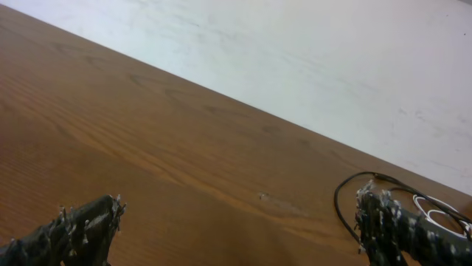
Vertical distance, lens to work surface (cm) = 24.3
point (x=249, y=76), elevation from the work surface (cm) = 6.8
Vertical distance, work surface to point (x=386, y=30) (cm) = 26.4
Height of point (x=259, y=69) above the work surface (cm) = 9.4
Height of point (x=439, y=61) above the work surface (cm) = 24.5
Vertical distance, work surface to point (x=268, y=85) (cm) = 6.4
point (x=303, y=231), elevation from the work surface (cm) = 0.0
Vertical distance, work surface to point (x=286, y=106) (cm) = 3.3
